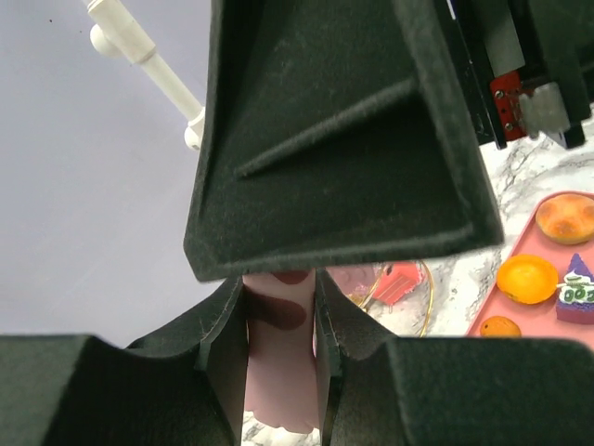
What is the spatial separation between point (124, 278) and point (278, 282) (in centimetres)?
57.4

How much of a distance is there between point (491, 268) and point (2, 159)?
2.143ft

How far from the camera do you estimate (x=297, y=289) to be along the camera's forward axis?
0.112m

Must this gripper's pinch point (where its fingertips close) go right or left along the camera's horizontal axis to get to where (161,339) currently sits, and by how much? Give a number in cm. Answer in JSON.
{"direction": "left", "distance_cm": 2.2}

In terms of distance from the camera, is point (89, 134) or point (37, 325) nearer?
point (89, 134)

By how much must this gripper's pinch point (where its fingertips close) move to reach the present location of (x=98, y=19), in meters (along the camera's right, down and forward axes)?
(-0.201, -0.233, 0.221)

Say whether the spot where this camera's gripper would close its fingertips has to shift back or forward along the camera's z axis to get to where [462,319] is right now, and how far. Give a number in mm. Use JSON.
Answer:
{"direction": "forward", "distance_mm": 314}

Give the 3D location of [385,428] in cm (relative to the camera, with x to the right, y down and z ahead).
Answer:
(0.9, 2.0, 3.6)

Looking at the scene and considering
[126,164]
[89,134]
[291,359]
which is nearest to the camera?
[291,359]

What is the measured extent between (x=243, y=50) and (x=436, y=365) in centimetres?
6.7

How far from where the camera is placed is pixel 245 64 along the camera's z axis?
0.074m

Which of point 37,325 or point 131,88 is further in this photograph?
point 37,325

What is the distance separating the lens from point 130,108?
506mm

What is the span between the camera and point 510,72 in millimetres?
101

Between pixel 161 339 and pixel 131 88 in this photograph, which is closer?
pixel 161 339

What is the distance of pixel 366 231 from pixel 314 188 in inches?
0.56

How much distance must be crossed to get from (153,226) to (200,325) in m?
0.549

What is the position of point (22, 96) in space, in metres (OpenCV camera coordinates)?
(-0.343, -0.162, 0.445)

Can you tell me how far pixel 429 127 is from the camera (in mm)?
60

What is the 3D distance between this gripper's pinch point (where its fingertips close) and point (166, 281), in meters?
0.550

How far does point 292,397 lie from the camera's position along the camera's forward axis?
132 millimetres

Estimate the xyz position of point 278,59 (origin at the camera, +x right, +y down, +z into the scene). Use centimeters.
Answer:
(-0.4, -3.3, 7.0)

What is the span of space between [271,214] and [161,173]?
0.528 meters

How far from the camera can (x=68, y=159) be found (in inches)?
19.50

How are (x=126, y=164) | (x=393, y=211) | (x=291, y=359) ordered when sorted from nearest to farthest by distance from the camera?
(x=393, y=211), (x=291, y=359), (x=126, y=164)

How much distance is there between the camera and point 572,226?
1.383ft

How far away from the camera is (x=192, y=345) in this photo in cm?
7.1
